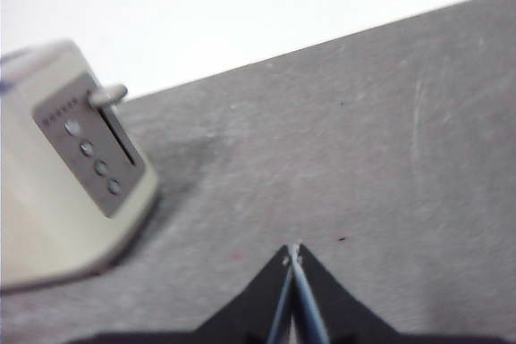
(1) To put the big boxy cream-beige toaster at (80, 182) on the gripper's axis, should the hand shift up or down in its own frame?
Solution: Down.
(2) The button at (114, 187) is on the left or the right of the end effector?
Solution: Left.
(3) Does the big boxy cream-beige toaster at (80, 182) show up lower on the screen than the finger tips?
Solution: No.
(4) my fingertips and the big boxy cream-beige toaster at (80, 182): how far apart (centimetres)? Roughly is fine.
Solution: 27cm.
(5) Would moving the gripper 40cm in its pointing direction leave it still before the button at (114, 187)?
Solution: No.
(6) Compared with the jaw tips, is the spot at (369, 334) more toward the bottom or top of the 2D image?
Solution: Bottom.
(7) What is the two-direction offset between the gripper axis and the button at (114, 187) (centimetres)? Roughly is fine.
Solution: Left 16cm, down 7cm.
